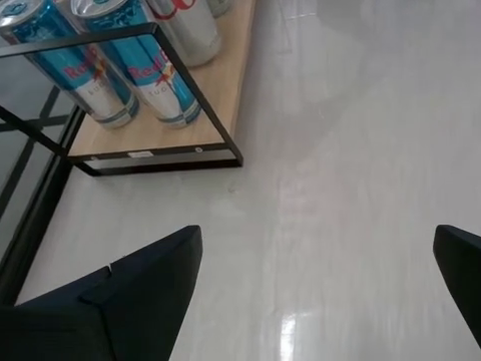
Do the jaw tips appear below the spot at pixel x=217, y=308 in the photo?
No.

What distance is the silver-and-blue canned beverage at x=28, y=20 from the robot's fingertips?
315 mm.

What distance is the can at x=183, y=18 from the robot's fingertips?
325 mm.

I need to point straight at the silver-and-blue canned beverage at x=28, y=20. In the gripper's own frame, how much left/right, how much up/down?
Left: 226 mm; up: 91 mm.

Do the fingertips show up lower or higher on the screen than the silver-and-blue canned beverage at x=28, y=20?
Lower.

